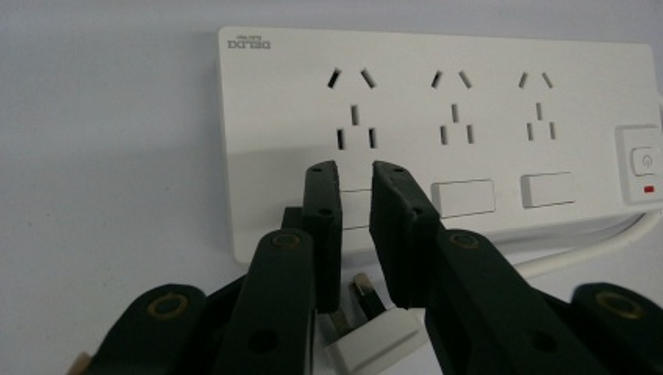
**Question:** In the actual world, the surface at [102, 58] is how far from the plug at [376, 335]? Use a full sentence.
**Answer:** The distance of the surface at [102, 58] from the plug at [376, 335] is about 0.146 m.

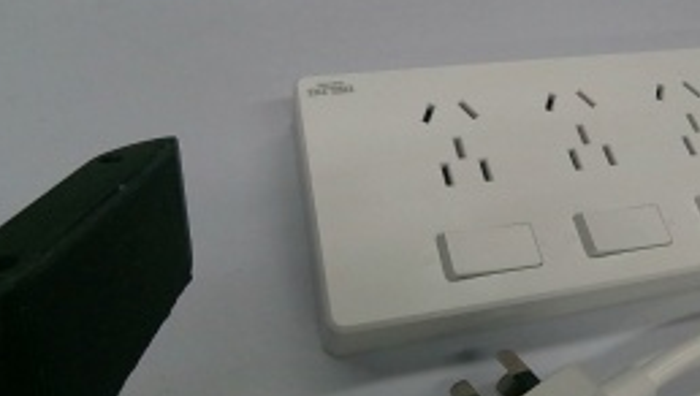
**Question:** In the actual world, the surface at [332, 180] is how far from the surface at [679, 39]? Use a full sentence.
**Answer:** The distance of the surface at [332, 180] from the surface at [679, 39] is about 0.182 m.

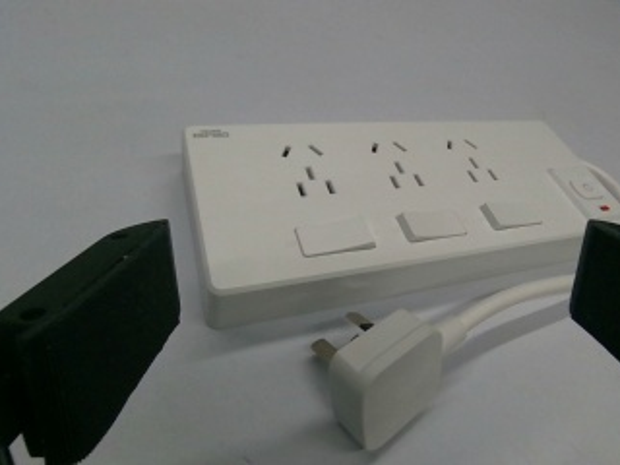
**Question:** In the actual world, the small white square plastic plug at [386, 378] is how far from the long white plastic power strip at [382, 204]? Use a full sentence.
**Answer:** The distance of the small white square plastic plug at [386, 378] from the long white plastic power strip at [382, 204] is about 0.079 m.

